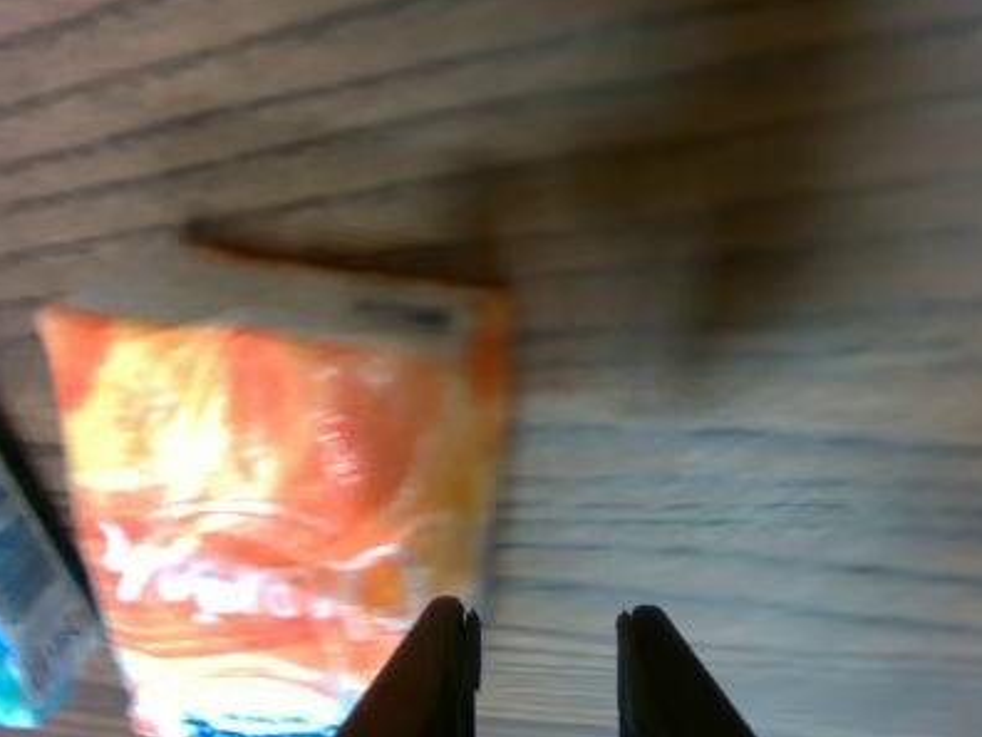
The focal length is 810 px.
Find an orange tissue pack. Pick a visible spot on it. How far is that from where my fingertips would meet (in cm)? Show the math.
Where the fingertips would meet: pixel (566, 644), depth ≈ 9.5 cm
Orange tissue pack: pixel (281, 390), depth ≈ 9.1 cm
Ahead = object depth - fingertip depth = 9.1 - 9.5 = -0.4 cm
Right of the fingertips ≈ -3.2 cm
Down from the fingertips ≈ -3.0 cm
Distance = √(ahead² + right² + down²) = √((-0.4)² + (-3.2)² + (-3.0)²) = 4.4 cm
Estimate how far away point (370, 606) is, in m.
0.101
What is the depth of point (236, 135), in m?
0.107
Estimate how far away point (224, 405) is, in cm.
9.2
